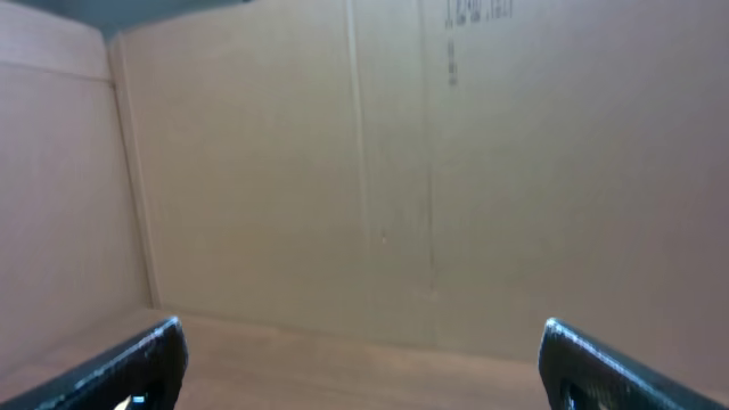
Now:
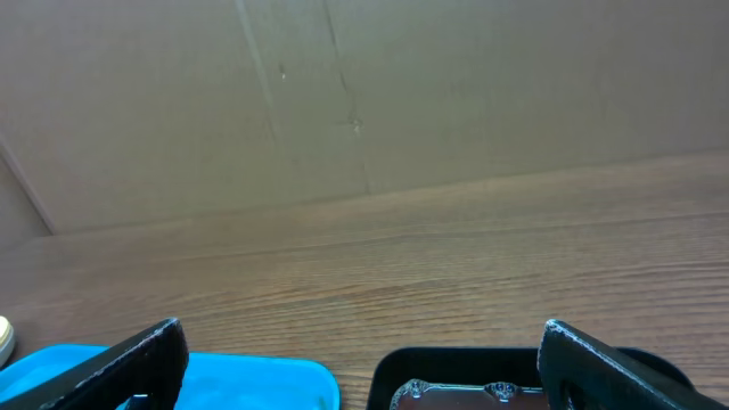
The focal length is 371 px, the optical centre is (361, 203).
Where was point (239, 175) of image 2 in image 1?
[326, 304]
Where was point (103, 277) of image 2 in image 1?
[203, 373]
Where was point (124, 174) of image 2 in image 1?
[232, 277]
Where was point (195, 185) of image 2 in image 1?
[287, 301]
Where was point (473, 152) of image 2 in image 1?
[534, 338]
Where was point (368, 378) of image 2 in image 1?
out of view
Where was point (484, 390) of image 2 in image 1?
out of view
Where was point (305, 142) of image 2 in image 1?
[389, 294]
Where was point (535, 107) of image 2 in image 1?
[595, 316]
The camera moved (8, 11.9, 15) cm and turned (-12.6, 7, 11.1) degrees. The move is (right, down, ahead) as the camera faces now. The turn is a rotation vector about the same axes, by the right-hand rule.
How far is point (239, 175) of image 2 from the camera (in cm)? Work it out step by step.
Same point in image 1: (326, 304)
Lens distortion: small
With the camera's turn undone = (326, 304) rotated by (12.6, -7, -11.1) degrees = (294, 230)
Shift in x = 294 - 239 = 55 px
Pixels from centre = 294 - 361 = -67 px
Depth = (focal length * move right - pixels from centre * move ahead) / shift = (371 * 8 - (-67) * 15) / 55 = (2968 - (-1005)) / 55 = 3973 / 55 = 72.2 cm
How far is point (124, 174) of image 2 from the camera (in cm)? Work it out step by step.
Same point in image 1: (232, 277)
Lens distortion: small
With the camera's turn undone = (232, 277) rotated by (12.6, -7, -11.1) degrees = (193, 225)
Shift in x = 193 - 124 = 69 px
Pixels from centre = 193 - 361 = -168 px
Depth = (focal length * move right - pixels from centre * move ahead) / shift = (371 * 8 - (-168) * 15) / 69 = (2968 - (-2520)) / 69 = 5488 / 69 = 79.5 cm
